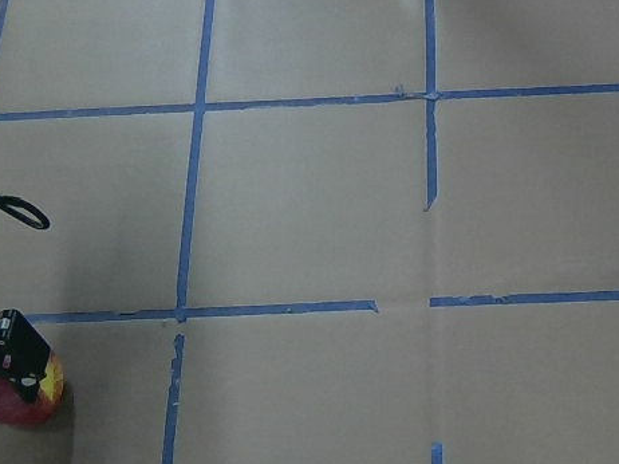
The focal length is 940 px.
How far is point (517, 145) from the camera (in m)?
0.95
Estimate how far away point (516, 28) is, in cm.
100.9
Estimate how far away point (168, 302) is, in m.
0.90
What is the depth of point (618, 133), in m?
0.95
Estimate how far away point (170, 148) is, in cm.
97.6
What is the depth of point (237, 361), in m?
0.87
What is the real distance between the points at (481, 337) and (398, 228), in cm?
14.0
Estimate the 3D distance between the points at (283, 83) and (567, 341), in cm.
41.2
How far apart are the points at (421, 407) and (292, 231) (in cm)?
22.5
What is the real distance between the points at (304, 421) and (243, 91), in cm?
37.7
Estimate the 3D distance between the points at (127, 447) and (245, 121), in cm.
36.2
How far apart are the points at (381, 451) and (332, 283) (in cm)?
17.4
